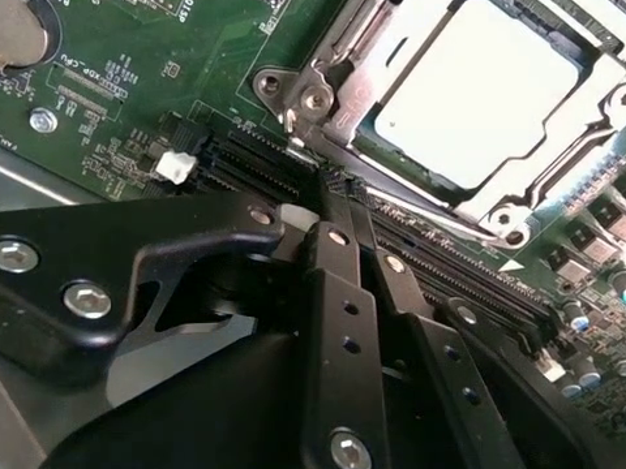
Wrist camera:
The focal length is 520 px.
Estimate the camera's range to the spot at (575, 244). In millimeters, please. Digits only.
171
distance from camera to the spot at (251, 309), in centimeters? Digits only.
11.1
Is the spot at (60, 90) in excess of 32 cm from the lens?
no
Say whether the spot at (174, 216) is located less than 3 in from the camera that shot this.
no
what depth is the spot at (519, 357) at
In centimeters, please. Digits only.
11.2
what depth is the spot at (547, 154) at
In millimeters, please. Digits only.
149
